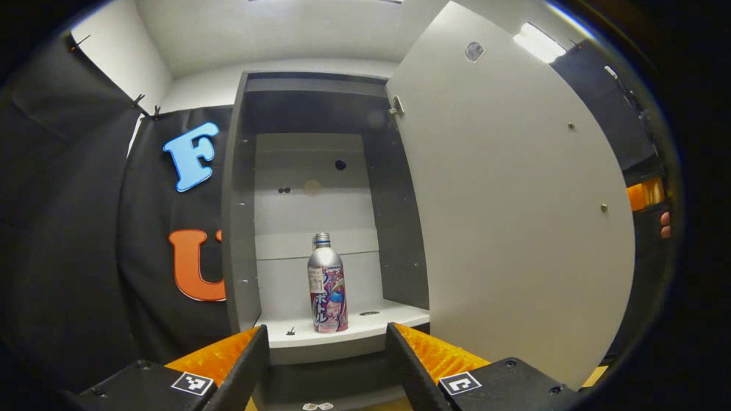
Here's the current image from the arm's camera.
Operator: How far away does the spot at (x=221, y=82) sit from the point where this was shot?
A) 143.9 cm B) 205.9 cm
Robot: A
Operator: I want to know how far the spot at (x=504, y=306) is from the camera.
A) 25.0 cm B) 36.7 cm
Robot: A
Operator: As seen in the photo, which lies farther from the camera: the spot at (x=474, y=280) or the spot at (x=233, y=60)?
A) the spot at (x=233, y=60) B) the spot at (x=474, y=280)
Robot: A
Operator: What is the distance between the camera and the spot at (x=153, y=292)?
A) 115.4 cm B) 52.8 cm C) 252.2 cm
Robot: B
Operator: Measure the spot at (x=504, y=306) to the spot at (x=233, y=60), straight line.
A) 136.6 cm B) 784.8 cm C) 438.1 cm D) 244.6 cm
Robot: D
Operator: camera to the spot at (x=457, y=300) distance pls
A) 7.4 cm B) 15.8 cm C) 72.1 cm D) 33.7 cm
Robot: D
